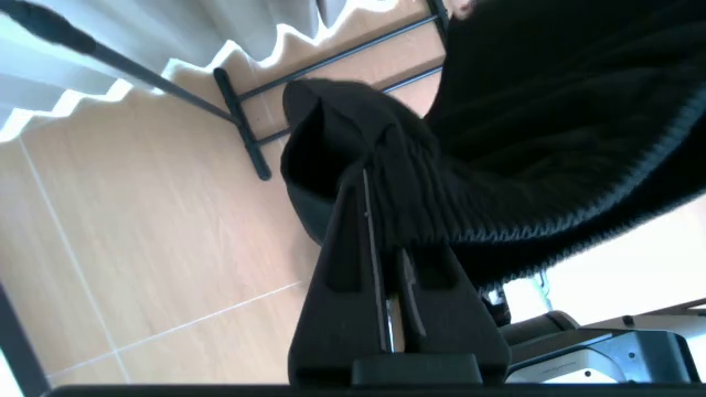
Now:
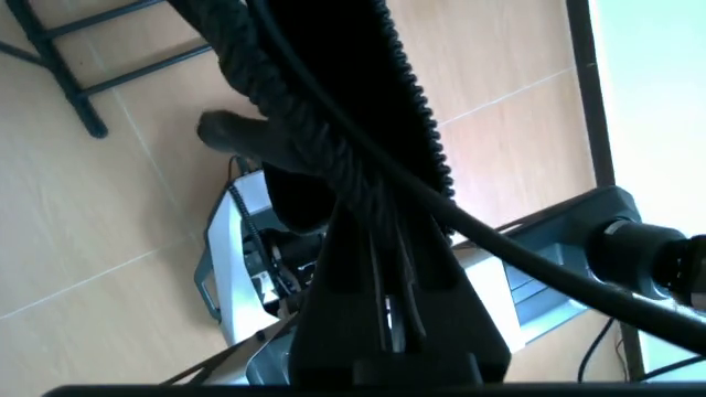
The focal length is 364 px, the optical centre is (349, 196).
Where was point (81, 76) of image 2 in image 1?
[256, 130]
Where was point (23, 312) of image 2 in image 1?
[195, 324]
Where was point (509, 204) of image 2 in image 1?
[679, 264]
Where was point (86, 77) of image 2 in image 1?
[260, 131]
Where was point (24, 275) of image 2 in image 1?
[199, 292]
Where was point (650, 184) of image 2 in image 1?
out of view
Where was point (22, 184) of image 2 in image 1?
[206, 217]
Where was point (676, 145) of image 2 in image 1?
out of view
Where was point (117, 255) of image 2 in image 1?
[268, 283]
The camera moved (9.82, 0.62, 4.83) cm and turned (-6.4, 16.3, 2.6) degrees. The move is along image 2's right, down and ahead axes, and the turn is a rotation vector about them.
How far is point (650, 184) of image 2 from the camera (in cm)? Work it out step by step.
Same point in image 1: out of view, so can't triangulate
Estimated depth ≈ 148.5 cm
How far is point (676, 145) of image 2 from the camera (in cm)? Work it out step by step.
Same point in image 1: out of view, so can't triangulate
Estimated depth ≈ 135.3 cm
